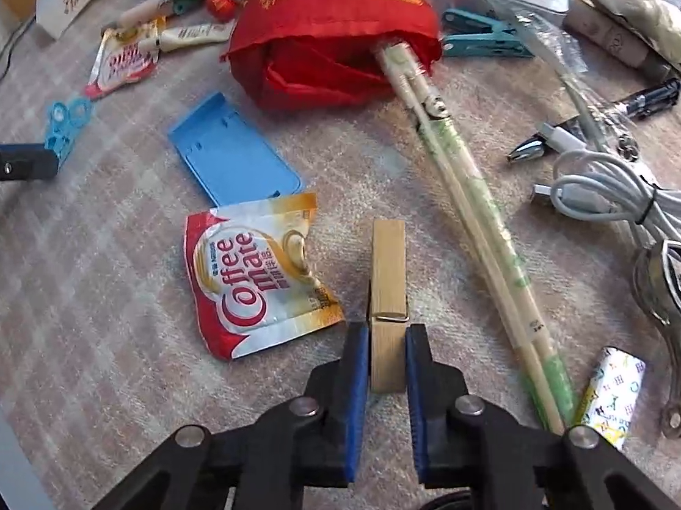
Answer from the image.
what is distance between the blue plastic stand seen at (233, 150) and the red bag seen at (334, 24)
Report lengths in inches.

~2.9 inches

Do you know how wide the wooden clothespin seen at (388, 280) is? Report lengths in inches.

I'd put it at 0.5 inches.

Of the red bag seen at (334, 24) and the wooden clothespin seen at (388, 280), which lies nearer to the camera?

The wooden clothespin, it seems.

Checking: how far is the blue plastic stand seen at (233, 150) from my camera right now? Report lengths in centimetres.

The depth is 16.1 centimetres.

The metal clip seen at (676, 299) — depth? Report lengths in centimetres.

That's 11.0 centimetres.

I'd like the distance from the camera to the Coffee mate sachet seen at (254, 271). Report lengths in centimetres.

Looks like 13.2 centimetres.

